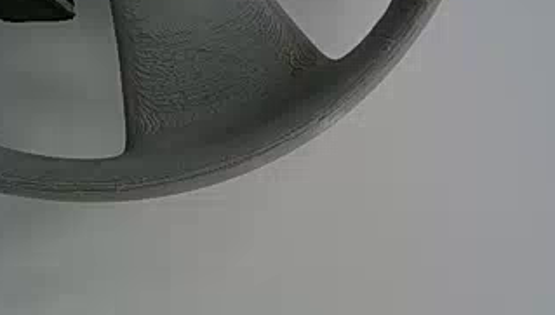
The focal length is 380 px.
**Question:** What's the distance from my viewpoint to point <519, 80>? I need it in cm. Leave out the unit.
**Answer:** 23.2

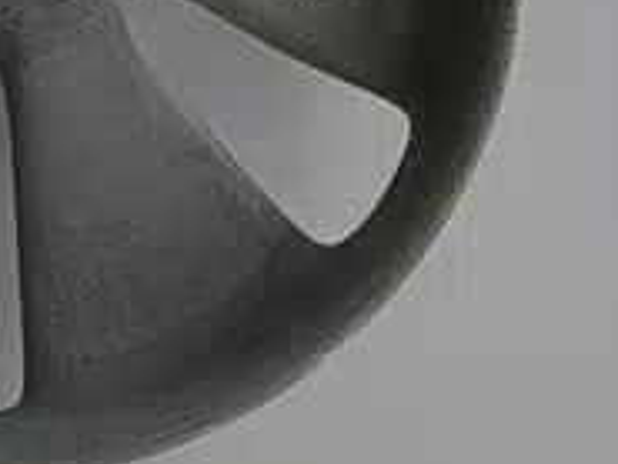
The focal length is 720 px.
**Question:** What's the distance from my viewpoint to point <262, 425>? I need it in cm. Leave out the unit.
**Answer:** 28.5

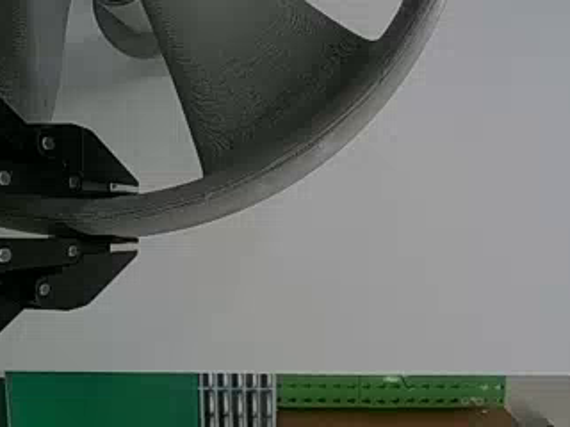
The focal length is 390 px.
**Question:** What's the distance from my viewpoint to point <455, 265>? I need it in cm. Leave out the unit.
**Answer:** 33.7

